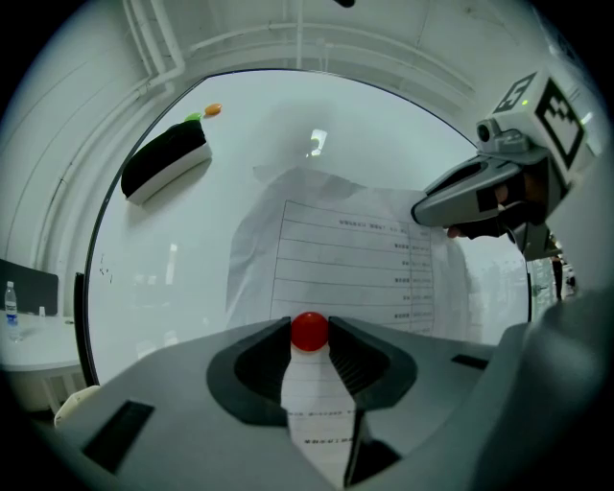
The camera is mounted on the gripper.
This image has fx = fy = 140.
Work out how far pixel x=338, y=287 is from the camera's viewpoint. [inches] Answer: Around 4.3 inches
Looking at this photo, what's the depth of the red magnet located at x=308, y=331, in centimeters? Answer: Around 9.7 centimeters
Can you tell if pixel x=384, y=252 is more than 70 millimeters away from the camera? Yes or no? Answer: Yes
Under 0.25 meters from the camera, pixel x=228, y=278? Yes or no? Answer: Yes
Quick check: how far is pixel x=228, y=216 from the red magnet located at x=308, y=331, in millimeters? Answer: Around 113 millimeters
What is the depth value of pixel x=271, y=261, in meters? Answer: Around 0.108 meters
